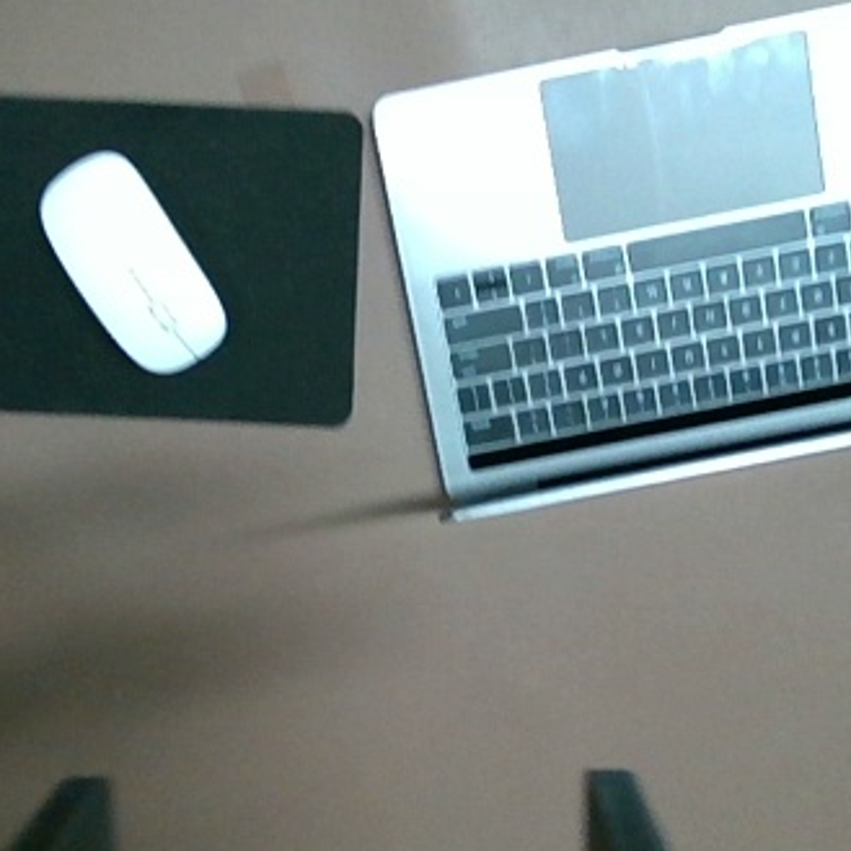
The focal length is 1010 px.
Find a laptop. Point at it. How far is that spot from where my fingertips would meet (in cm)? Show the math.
Where the fingertips would meet: at (351, 811), depth: about 16.4 cm
Laptop: at (702, 247), depth: about 50.9 cm
Ahead = object depth - fingertip depth = 50.9 - 16.4 = 34.5 cm
Right of the fingertips: about 15.7 cm
Down from the fingertips: about -15.7 cm
Straight-line distance = sqrt(ahead^2 + right^2 + down^2) = sqrt(34.5^2 + 15.7^2 + (-15.7)^2) = 41.0 cm
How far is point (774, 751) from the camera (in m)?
0.565
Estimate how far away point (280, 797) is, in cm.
56.8
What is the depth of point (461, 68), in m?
0.499
